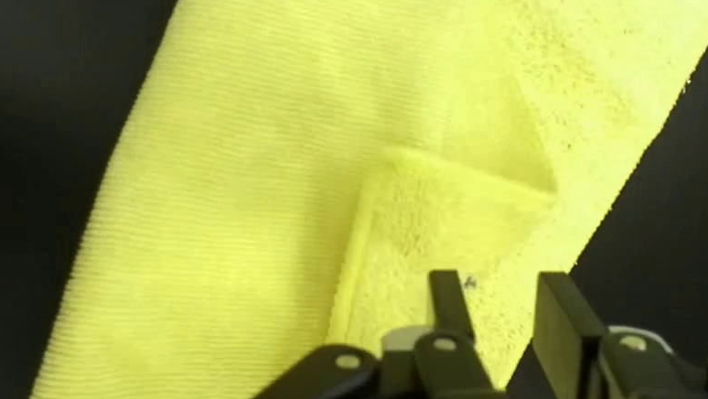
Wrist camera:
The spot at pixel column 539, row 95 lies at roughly 0.197 meters from the camera.
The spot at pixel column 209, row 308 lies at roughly 0.176 meters from the camera.
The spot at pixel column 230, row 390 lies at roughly 0.178 meters from the camera.
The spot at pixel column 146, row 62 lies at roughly 0.193 meters from the camera.
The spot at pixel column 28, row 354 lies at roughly 0.186 meters from the camera.
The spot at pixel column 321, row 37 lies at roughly 0.180 meters from the camera.
